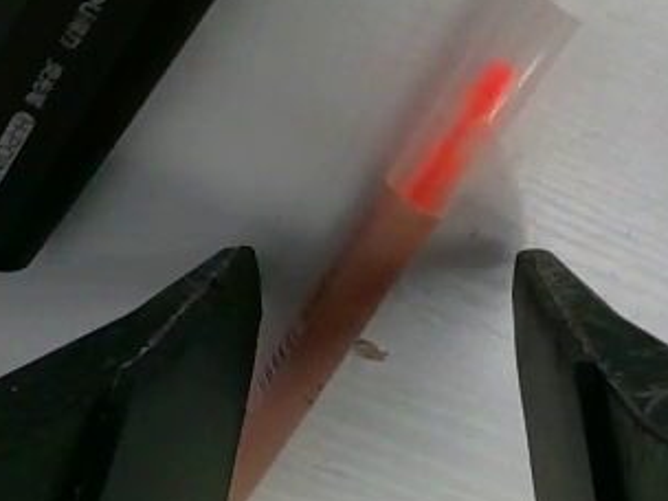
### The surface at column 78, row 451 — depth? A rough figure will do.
Depth: 0.08 metres.

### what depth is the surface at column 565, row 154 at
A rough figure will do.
Looks like 0.14 metres.

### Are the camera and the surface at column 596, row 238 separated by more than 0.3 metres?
No

